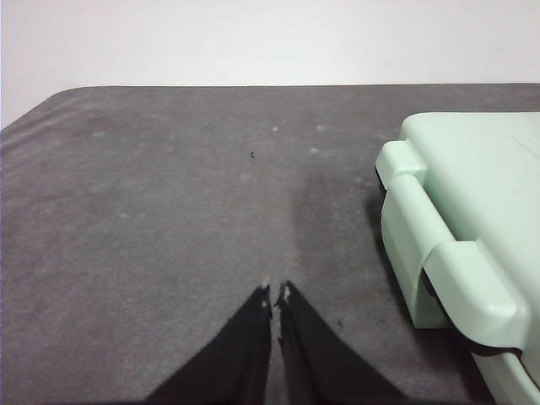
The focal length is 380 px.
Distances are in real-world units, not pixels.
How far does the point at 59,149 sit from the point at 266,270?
0.330 meters

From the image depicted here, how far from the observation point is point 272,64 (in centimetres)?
67.0

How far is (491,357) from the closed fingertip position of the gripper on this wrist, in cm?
12.7

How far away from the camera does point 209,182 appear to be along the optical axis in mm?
406

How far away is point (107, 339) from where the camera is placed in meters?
0.245

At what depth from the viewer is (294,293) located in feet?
0.353

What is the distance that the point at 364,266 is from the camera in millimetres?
300

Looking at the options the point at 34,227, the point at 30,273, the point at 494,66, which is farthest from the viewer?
the point at 494,66

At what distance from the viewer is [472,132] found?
0.961 feet

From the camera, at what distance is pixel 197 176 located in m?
0.416

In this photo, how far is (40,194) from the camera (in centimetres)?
38.6

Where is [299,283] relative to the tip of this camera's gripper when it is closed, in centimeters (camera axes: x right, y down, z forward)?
(1.7, 3.0, 16.3)

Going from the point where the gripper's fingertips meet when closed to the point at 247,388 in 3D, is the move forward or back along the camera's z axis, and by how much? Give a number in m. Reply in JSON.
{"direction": "back", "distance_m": 0.043}

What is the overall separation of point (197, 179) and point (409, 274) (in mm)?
252

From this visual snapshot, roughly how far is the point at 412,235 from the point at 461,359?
0.265ft

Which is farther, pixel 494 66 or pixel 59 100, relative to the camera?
pixel 494 66

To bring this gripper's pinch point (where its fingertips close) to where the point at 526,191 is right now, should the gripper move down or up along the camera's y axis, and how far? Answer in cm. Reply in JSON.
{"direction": "up", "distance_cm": 3.6}

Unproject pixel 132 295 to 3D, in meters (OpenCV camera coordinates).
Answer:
(-0.103, 0.067, 0.275)

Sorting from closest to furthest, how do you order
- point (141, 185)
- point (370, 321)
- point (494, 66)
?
point (370, 321) → point (141, 185) → point (494, 66)

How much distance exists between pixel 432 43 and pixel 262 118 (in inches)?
13.36

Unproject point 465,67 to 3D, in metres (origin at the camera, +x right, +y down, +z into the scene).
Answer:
(0.336, -0.241, 0.686)

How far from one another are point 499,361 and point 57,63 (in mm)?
743

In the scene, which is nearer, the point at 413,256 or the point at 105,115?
the point at 413,256

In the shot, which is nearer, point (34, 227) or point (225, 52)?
point (34, 227)

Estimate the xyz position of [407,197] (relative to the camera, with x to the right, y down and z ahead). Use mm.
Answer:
(86, -3, 250)

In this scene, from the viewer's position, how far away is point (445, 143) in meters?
0.277

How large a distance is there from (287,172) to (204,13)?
0.360 m
